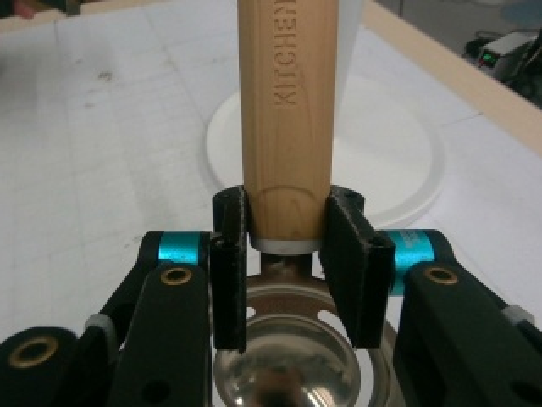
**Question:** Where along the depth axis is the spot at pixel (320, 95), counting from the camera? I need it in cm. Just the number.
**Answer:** 9.5

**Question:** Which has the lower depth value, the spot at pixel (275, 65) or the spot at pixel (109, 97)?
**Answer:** spot at pixel (275, 65)

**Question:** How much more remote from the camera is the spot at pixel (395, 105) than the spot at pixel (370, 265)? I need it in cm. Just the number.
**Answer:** 27.8

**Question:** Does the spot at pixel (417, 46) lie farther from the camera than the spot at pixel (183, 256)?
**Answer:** yes

